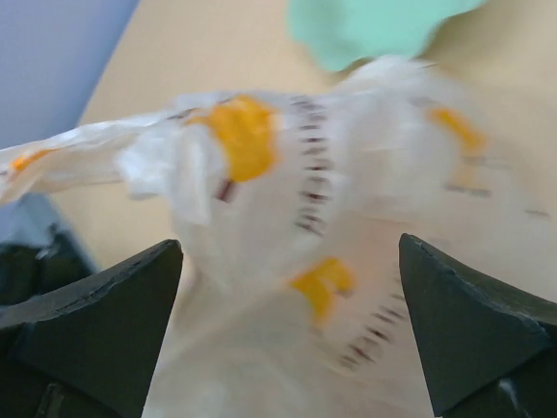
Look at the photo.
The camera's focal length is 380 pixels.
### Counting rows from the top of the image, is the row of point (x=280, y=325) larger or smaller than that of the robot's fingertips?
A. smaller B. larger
B.

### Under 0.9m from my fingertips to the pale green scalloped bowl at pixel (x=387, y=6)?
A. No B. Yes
B.

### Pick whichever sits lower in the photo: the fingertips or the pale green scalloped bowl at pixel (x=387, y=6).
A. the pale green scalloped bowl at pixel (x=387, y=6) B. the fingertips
B.

